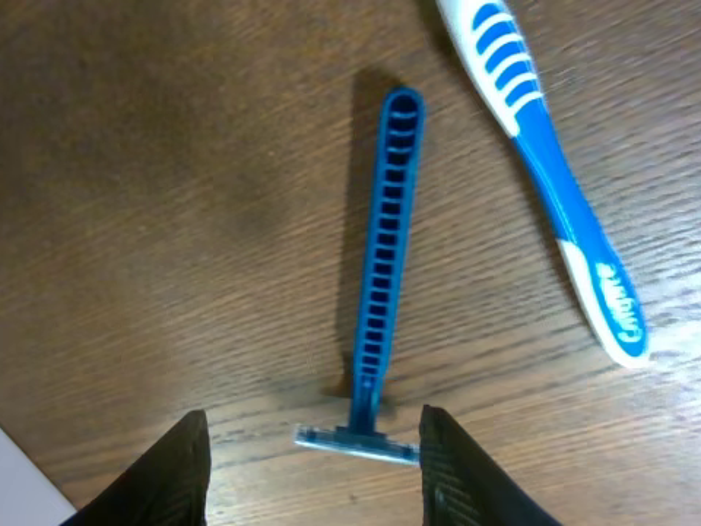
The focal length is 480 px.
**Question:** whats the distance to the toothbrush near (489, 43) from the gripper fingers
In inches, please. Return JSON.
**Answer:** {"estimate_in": 3.7}

